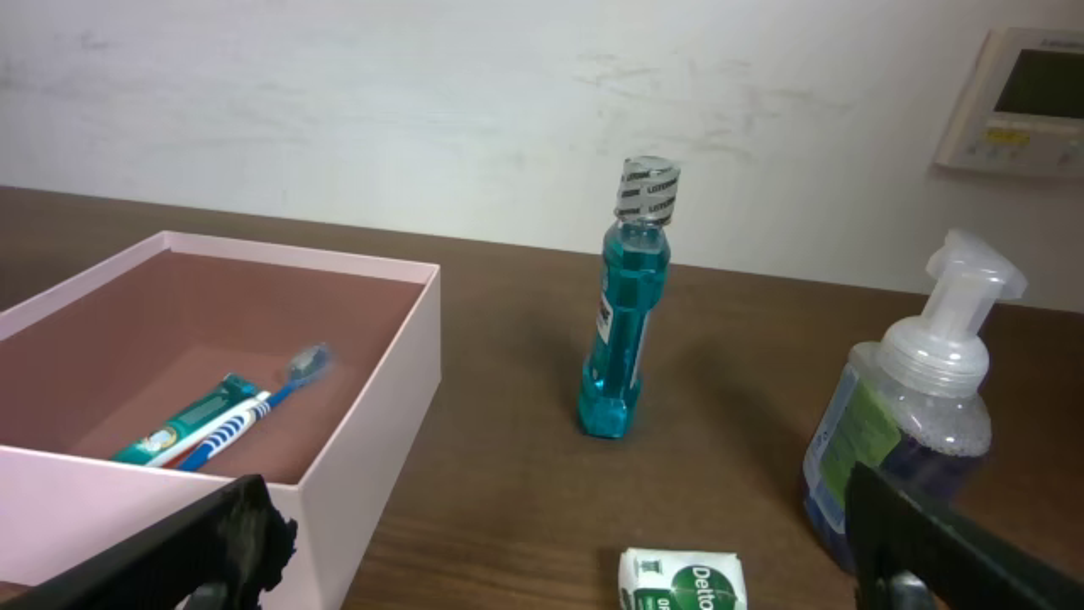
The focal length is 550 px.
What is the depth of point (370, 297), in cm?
37.0
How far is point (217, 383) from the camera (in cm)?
37.8
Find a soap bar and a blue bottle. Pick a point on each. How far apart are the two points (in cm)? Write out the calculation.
Soap bar: at (668, 578), depth ≈ 24.1 cm
Blue bottle: at (634, 244), depth ≈ 29.9 cm
Offset across the image ≈ 15.3 cm
Depth offset = 29.9 − 24.1 = 5.8 cm
Total distance = √(offset across the image² + depth offset²) = √(15.3² + 5.8²) = 16.4 cm
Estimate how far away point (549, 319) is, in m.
0.492
